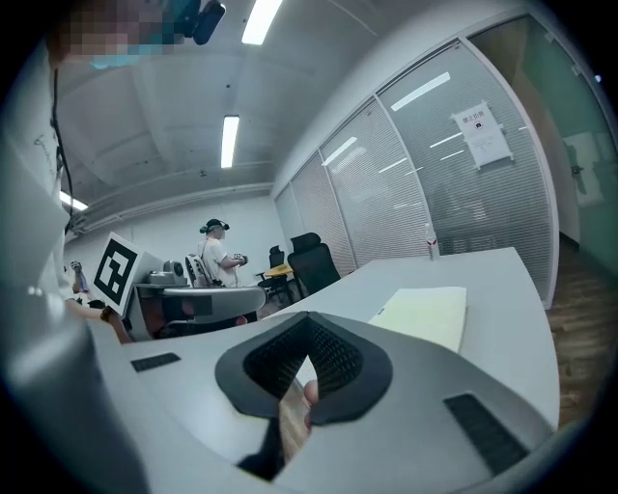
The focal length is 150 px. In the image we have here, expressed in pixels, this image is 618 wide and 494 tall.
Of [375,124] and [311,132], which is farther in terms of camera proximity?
[311,132]

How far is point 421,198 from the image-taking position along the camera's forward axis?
1143mm

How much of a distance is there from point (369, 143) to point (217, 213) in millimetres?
3720

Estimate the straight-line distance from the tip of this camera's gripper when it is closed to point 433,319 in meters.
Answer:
0.380

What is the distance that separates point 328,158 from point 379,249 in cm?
148.4

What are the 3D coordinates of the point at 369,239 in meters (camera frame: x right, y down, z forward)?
(0.765, -0.072, 1.806)

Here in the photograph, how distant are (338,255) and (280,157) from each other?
2.632m

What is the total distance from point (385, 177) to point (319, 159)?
120.7cm

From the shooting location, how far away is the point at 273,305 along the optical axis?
2.936m

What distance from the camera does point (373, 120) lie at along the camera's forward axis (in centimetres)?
125.0

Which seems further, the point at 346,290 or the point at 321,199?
the point at 321,199

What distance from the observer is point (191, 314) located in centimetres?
10.5

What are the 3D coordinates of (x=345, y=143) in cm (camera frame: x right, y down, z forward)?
(46.3, -133.6, 166.7)

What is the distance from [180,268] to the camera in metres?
0.157

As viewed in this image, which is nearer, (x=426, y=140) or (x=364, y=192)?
(x=426, y=140)

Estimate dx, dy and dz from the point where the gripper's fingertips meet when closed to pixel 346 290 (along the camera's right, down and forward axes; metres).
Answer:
(0.208, 0.200, 0.673)

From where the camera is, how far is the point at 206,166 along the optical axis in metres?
2.989

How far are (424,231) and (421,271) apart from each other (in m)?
0.783

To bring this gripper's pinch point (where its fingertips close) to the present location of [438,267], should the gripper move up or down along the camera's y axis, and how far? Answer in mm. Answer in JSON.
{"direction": "down", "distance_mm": 66}

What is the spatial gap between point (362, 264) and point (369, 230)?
52.4 centimetres

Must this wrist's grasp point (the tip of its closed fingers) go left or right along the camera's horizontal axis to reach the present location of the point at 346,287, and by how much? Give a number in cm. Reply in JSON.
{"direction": "right", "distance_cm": 22.2}

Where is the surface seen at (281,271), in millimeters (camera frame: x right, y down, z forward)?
(-447, 417, 2277)

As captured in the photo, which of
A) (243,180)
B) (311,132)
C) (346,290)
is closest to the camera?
(346,290)

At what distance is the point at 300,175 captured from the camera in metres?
2.695

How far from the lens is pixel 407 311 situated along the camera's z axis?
357 millimetres

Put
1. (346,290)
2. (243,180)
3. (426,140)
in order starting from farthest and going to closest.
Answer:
(243,180) → (426,140) → (346,290)

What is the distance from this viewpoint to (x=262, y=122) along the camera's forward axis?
2320 mm
